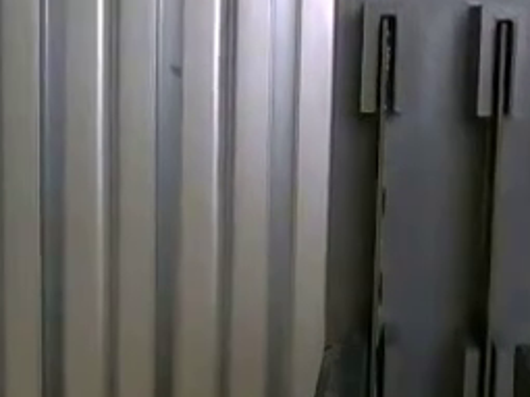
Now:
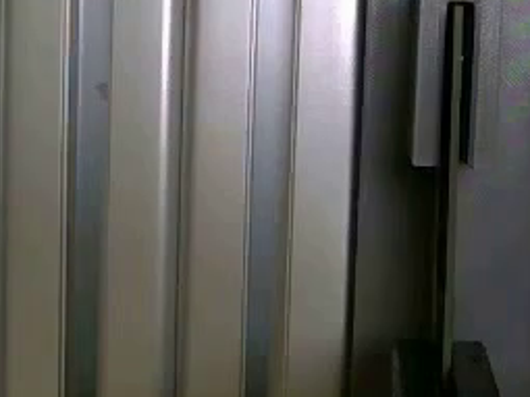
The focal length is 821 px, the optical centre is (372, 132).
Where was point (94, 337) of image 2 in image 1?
[174, 223]
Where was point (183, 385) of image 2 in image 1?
[230, 252]
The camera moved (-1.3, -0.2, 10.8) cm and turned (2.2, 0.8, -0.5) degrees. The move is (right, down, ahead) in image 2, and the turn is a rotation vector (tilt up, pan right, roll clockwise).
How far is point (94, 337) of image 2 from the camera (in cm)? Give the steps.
Match in image 1: (174, 223)
Lens distortion: small
Without the rotation = (174, 223) rotated by (-2.2, -0.8, 0.5) degrees = (160, 254)
Shift in y = 254 − 337 = -83 px
Pixels from centre = 254 − 132 = 122 px
Depth = (focal length × move down − pixels from centre × move ahead) / shift = (821 × (-0.2) − 122 × 10.8) / (-83) = (-164.2 − 1317.6) / (-83) = -1481.8 / (-83) = 17.9 cm
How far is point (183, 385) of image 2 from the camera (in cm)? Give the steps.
Match in image 1: (230, 252)
Lens distortion: small
Without the rotation = (230, 252) rotated by (-2.2, -0.8, 0.5) degrees = (216, 283)
Shift in y = 283 − 385 = -102 px
Pixels from centre = 283 − 132 = 151 px
Depth = (focal length × move down − pixels from centre × move ahead) / shift = (821 × (-0.2) − 151 × 10.8) / (-102) = (-164.2 − 1630.8) / (-102) = -1795 / (-102) = 17.6 cm
